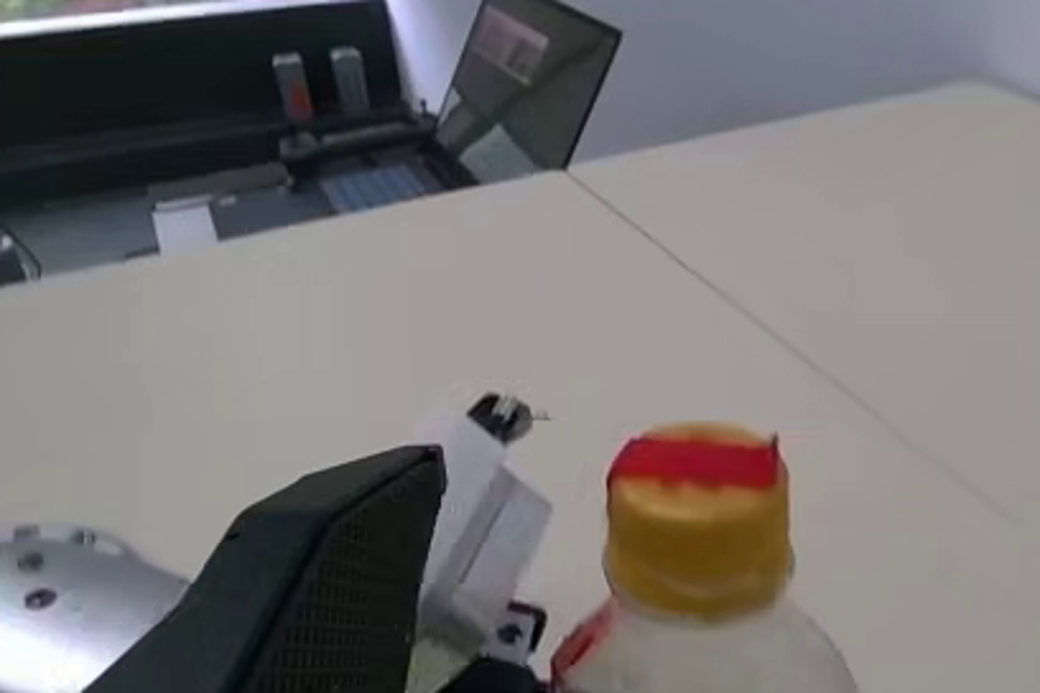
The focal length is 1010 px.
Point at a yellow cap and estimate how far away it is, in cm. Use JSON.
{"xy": [697, 487], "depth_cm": 15.9}
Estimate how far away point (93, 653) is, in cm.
19.2
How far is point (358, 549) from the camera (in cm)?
7.9
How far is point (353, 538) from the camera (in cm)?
7.8
